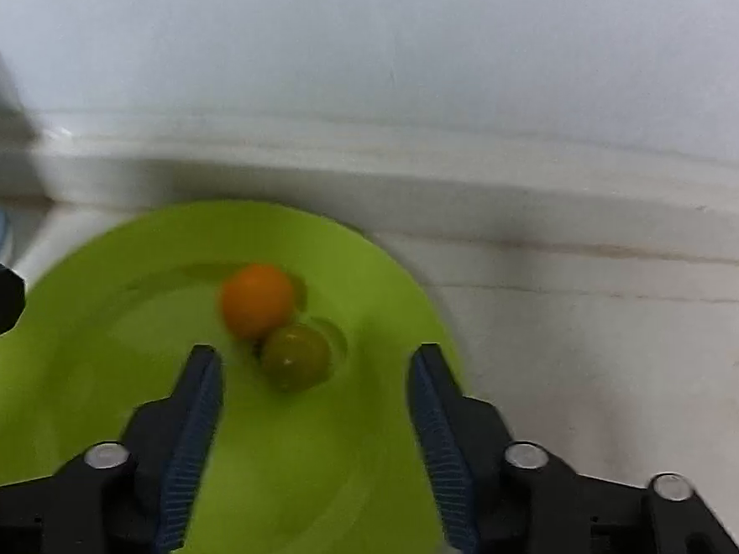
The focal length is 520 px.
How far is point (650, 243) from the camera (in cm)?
25.0
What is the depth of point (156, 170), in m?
0.276
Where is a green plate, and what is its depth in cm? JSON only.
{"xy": [314, 521], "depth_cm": 17.4}
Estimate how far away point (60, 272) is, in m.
0.247
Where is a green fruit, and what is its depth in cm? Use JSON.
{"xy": [296, 354], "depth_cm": 20.4}
